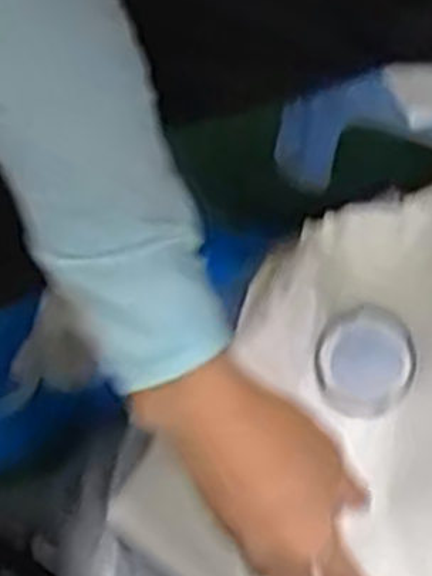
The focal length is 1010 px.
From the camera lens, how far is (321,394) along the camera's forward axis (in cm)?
67.1

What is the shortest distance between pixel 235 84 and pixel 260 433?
0.171 meters

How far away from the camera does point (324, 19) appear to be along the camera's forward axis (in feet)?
1.544

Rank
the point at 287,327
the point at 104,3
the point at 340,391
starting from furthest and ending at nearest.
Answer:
the point at 340,391 > the point at 287,327 > the point at 104,3

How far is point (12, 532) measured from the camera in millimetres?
612

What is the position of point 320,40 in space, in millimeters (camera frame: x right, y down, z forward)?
(50, -117, 473)

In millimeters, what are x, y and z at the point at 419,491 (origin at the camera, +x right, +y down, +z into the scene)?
(129, 128, 631)

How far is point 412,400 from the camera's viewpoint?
66.1 centimetres

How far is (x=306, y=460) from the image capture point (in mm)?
425

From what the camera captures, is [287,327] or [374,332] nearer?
[287,327]

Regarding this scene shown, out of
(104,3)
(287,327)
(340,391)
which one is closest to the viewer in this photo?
(104,3)

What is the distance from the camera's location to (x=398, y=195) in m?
0.690

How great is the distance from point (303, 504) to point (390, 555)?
8.91 inches

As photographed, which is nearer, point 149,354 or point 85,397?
point 149,354

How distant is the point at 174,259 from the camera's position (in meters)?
0.394

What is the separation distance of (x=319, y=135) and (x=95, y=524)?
292 mm

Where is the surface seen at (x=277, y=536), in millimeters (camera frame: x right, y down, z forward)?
(26, 105, 426)

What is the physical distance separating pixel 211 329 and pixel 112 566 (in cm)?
21.1

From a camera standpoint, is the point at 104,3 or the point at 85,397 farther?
the point at 85,397

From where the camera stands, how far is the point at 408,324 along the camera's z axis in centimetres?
67.4

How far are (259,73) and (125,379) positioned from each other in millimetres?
167

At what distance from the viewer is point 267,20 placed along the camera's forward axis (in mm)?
470

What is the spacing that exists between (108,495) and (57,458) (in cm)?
5.3
